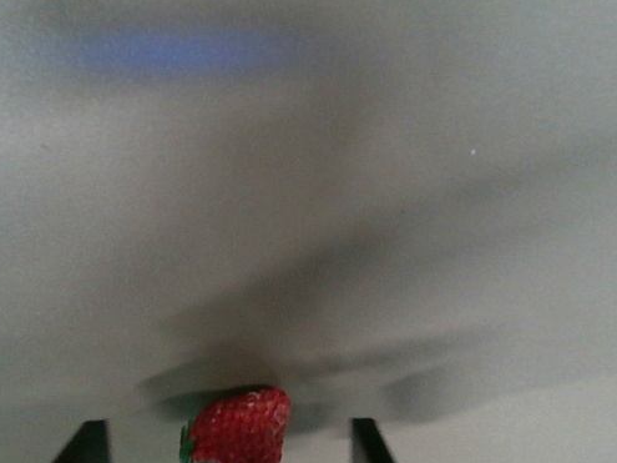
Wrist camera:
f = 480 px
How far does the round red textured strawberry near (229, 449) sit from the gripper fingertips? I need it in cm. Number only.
2.2

